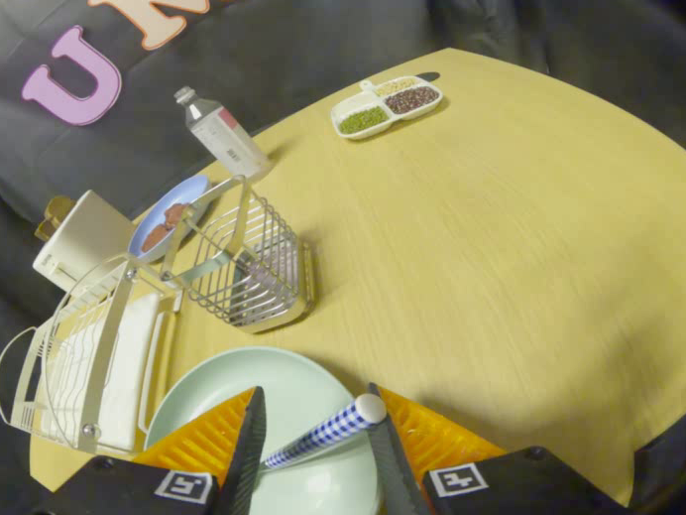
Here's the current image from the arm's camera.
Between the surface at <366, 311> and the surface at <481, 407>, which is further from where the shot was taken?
surface at <366, 311>
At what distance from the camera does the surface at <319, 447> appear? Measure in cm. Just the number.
12.1
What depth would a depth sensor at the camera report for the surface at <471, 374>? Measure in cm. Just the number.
16.7
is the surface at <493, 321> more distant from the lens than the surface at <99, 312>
No.
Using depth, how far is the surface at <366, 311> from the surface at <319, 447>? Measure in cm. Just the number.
12.5
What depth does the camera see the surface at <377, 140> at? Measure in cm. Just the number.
38.8
